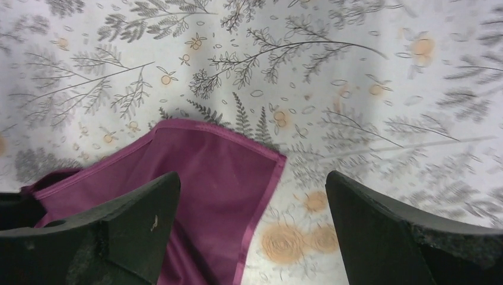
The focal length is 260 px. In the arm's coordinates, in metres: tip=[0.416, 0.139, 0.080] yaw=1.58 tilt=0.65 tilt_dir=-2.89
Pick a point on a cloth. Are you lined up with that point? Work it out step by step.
Cloth: pixel (228, 167)
Where the gripper would land if lowered vertically: (269, 144)
Offset right in the image ≈ -0.038 m
Offset up in the image ≈ -0.023 m
Image right, in the arm's axes = (cos(yaw), sin(yaw)) = (cos(1.58), sin(1.58)) = (-0.009, 1.000)
Image up, in the arm's axes = (-sin(yaw), cos(yaw)) = (-1.000, -0.009)
Move = offset right × image right + offset up × image up = -0.038 × (-0.009, 1.000) + (-0.023) × (-1.000, -0.009) = (0.023, -0.038) m
New position = tip + move = (0.416, 0.139) + (0.023, -0.038) = (0.439, 0.101) m
Distance to move = √(0.023² + (-0.038)²) = 0.044 m
Lined up (within 0.02 m)? 0.044 ≥ 0.02, so no
